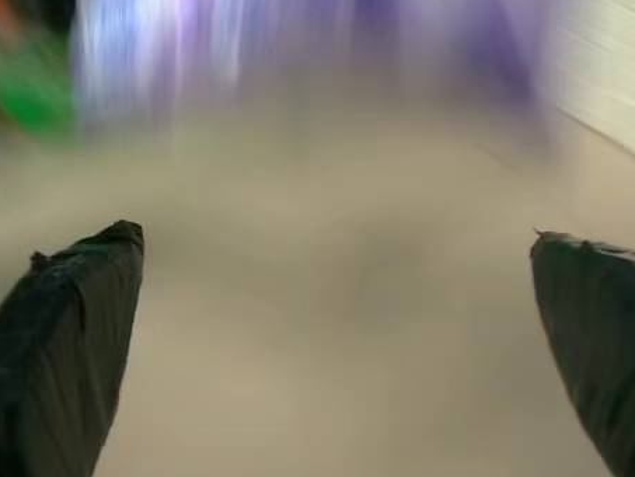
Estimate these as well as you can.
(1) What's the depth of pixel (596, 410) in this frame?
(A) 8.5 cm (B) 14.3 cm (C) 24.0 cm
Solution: A
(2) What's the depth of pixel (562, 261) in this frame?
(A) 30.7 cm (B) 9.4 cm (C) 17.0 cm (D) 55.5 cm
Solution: B
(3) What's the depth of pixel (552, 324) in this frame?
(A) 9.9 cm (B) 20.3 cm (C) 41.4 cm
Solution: A
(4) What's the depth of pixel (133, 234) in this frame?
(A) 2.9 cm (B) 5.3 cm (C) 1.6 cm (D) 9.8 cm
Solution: D
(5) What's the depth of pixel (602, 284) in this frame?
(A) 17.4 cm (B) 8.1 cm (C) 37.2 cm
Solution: B
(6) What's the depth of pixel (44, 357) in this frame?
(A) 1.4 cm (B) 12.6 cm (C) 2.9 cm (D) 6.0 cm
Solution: D
